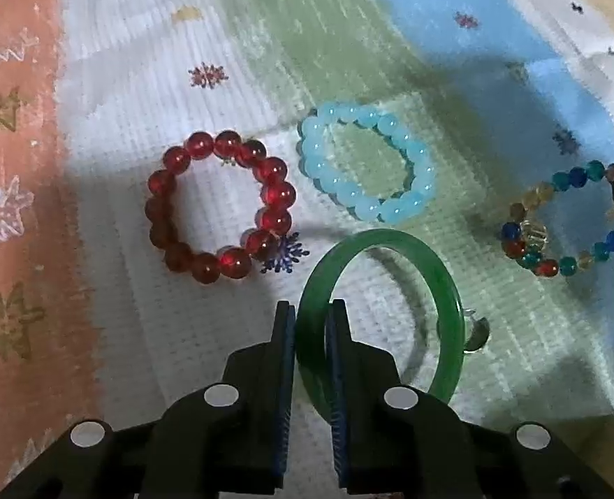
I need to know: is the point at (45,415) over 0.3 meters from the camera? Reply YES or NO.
NO
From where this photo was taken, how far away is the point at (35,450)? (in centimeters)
about 14.0 centimeters
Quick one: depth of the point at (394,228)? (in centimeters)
about 19.7 centimeters
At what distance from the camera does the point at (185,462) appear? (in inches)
about 2.5 inches
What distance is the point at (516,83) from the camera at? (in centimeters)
about 24.4 centimeters
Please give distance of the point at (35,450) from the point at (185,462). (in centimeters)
about 13.1 centimeters
